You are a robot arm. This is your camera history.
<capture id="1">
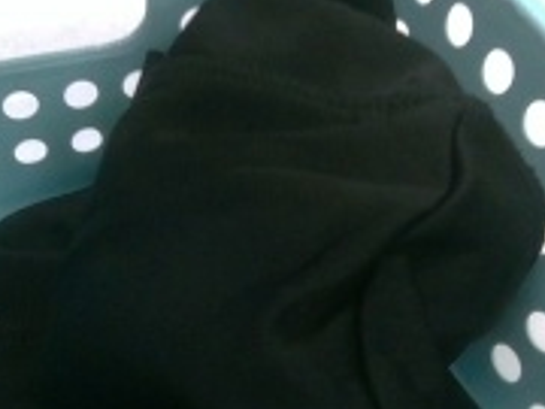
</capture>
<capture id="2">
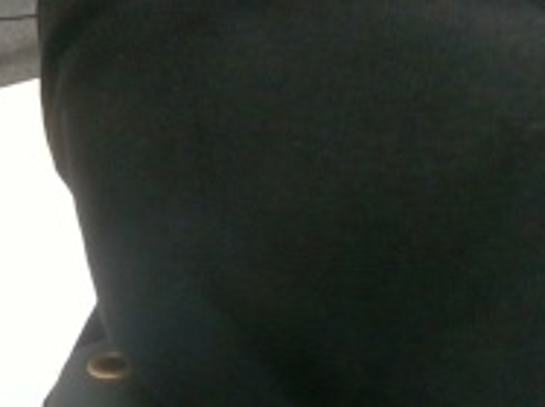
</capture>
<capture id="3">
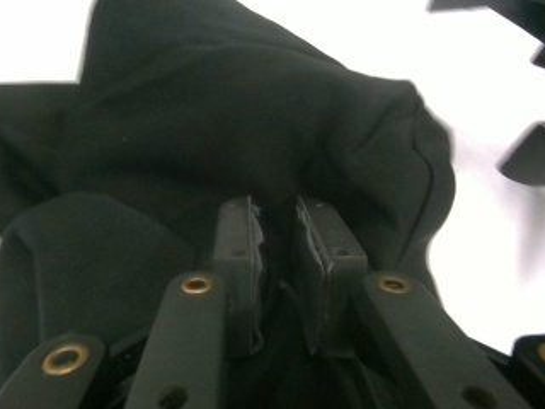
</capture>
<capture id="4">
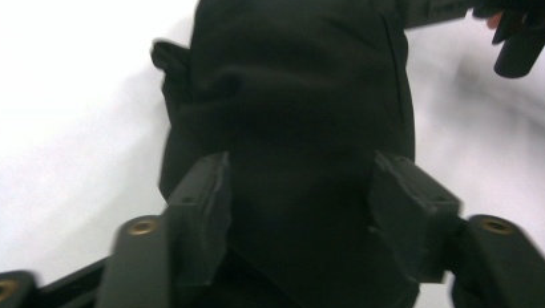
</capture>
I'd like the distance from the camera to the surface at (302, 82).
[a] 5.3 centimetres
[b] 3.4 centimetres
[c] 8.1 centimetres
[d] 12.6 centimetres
[d]

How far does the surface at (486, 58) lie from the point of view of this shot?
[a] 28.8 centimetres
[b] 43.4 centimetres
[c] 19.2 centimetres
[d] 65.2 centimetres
[a]

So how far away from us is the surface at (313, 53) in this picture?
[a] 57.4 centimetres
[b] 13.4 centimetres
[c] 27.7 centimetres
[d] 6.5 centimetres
[b]

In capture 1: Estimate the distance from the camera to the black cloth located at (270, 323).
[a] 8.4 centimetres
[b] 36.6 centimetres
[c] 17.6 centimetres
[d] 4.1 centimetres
[a]

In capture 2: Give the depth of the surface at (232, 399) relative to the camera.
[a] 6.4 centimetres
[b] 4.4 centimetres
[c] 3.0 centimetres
[a]

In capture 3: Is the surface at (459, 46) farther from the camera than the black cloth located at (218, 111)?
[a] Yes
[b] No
[a]

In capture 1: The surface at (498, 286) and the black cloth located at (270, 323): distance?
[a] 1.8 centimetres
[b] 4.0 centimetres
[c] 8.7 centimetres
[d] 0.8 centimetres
[b]

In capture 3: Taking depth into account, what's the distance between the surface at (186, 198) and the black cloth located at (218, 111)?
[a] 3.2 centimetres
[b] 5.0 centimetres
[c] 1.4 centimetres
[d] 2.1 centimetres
[a]

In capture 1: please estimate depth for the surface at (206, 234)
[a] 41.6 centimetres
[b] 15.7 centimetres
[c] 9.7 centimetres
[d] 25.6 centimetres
[c]

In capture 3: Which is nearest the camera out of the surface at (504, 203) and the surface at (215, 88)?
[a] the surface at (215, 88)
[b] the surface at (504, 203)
[a]

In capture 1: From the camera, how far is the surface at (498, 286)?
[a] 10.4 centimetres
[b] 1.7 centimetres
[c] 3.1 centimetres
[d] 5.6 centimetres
[a]

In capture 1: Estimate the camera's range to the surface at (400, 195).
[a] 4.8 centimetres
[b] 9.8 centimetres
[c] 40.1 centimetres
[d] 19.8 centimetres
[b]

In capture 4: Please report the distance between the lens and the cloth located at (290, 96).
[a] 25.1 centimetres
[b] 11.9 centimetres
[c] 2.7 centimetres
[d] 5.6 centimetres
[b]

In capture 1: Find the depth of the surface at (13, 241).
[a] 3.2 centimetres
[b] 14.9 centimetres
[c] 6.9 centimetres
[b]

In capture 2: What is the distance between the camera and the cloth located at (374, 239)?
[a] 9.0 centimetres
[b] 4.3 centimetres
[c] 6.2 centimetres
[c]

